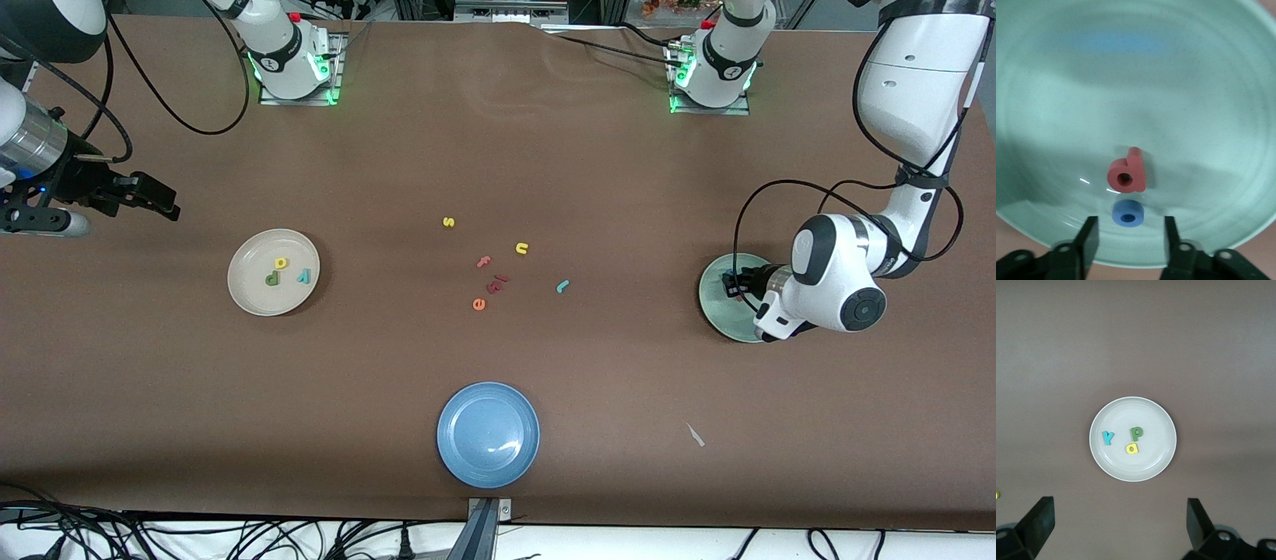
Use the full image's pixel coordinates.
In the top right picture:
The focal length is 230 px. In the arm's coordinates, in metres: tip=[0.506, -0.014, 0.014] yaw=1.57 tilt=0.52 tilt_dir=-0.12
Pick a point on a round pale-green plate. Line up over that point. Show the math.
Round pale-green plate: at (1230, 105)
Going straight down, the gripper lands at: (1131, 220)
Offset right in the image ≈ 0.058 m
Offset up in the image ≈ 0.091 m
Image right, in the arm's axes = (cos(yaw), sin(yaw)) = (cos(1.57), sin(1.57)) = (0.001, 1.000)
Image up, in the arm's axes = (-sin(yaw), cos(yaw)) = (-1.000, 0.001)
Move = offset right · image right + offset up · image up = 0.058 · (0.001, 1.000) + 0.091 · (-1.000, 0.001) = (-0.091, 0.058) m
Target = tip + move = (0.506, -0.014) + (-0.091, 0.058) = (0.415, 0.044) m
Distance to move = √((-0.091)² + 0.058²) = 0.108 m
Already lined up (within 0.02 m)? 0.108 ≥ 0.02, so no
